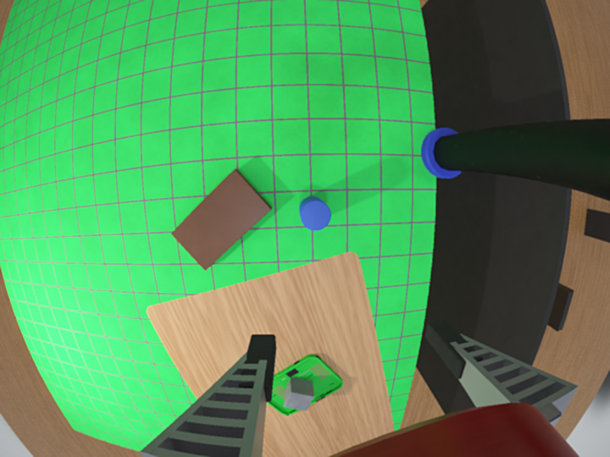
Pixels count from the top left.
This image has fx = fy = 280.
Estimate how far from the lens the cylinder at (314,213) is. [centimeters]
Around 38.5 centimeters.
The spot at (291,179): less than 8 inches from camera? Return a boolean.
false
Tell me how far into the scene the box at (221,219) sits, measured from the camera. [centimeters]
42.7 centimeters.
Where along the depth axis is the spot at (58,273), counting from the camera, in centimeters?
45.2 centimeters from the camera.
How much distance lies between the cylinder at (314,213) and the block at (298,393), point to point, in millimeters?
I'd say 351 millimeters.
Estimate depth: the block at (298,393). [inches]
About 18.5 inches from the camera.
